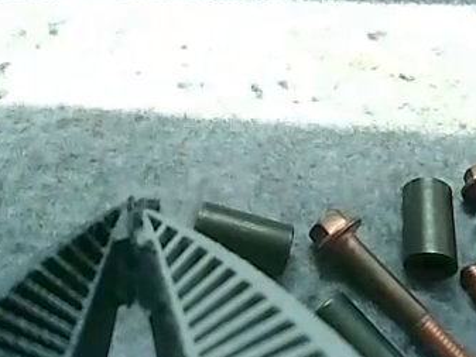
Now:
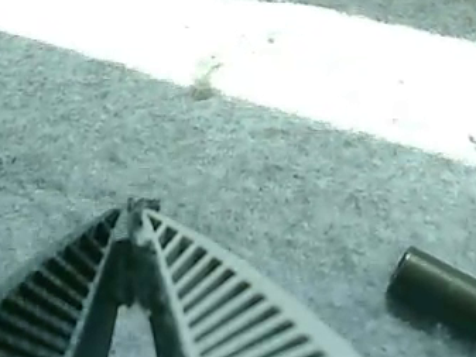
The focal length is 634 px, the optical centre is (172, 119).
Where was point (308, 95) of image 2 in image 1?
[97, 78]
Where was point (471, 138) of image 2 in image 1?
[253, 88]
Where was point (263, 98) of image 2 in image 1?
[53, 91]
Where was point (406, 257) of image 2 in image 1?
[198, 214]
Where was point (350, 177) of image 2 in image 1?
[146, 149]
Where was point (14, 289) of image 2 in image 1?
on the gripper
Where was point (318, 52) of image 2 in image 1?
[102, 35]
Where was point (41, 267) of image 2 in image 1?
on the gripper
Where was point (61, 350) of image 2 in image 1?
on the gripper
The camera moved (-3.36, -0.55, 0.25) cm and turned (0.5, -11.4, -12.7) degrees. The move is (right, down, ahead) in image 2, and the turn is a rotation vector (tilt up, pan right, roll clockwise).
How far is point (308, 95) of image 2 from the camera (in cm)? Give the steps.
In image 1: (97, 78)
Lens distortion: small
With the camera's turn undone = (97, 78) rotated by (-0.5, 11.4, 12.7) degrees = (233, 82)
Disparity in x = 233 - 308 = -75 px
Pixels from centre = 233 - 172 = 61 px
Depth = (focal length · move right - pixels from centre · move ahead) / disparity = (634 · (-3.36) - 61 · 0.25) / (-75) = (-2130.24 - 15.25) / (-75) = -2145.49 / (-75) = 28.6 cm
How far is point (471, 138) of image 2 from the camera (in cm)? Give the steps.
In image 1: (253, 88)
Lens distortion: small
With the camera's turn undone = (253, 88) rotated by (-0.5, 11.4, 12.7) degrees = (390, 126)
Disparity in x = 390 - 471 = -81 px
Pixels from centre = 390 - 172 = 218 px
Depth = (focal length · move right - pixels from centre · move ahead) / disparity = (634 · (-3.36) - 218 · 0.25) / (-81) = (-2130.24 - 54.5) / (-81) = -2184.74 / (-81) = 27.0 cm
